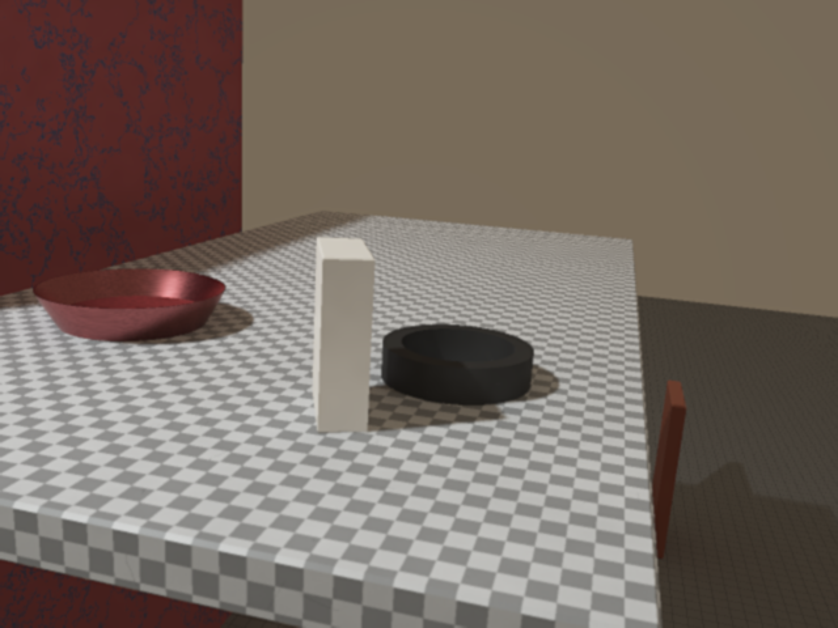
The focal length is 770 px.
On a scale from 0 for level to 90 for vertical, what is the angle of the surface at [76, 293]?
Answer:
60 deg.
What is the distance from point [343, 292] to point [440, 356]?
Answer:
17cm.
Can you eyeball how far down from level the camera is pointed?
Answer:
14 deg.
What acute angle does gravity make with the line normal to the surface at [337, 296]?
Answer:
90 deg.
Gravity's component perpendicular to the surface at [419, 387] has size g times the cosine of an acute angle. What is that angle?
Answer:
90 deg.
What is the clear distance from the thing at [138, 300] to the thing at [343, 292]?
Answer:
14cm.
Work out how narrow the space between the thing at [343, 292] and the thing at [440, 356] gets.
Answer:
2cm.
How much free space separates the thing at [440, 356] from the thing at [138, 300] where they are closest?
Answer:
14cm.
